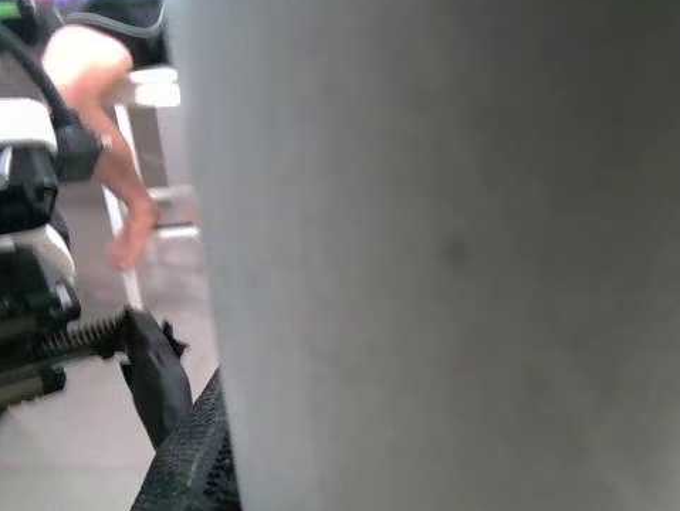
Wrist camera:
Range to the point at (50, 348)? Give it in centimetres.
~20.5 cm
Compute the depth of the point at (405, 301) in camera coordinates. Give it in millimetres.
~49 mm
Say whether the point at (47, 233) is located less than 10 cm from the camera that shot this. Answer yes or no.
no
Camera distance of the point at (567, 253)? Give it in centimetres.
~4.6 cm
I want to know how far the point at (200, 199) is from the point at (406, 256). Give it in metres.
~0.021 m
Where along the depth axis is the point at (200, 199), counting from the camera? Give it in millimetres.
~56 mm
